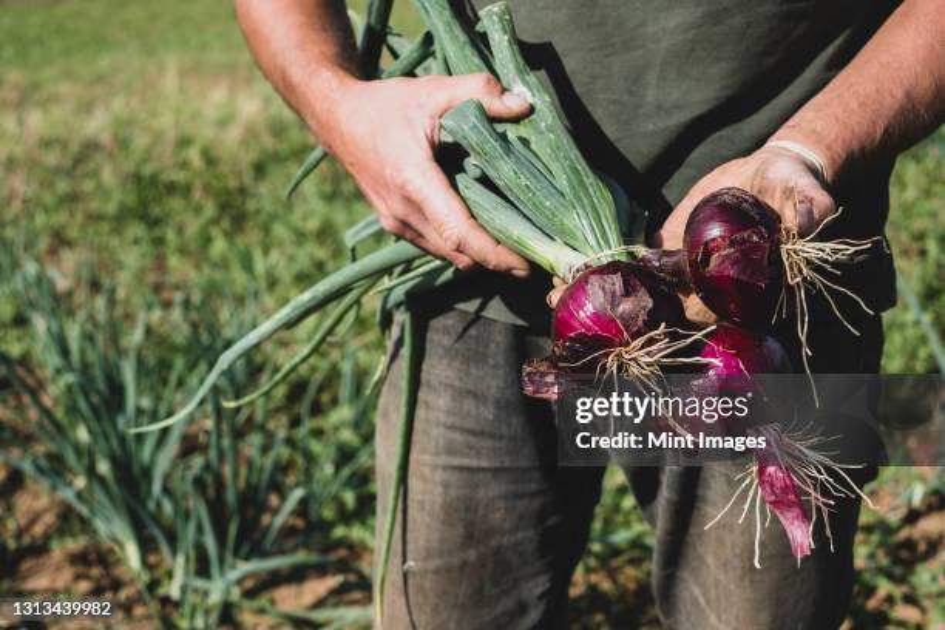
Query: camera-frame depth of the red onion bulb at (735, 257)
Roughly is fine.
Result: 83 cm
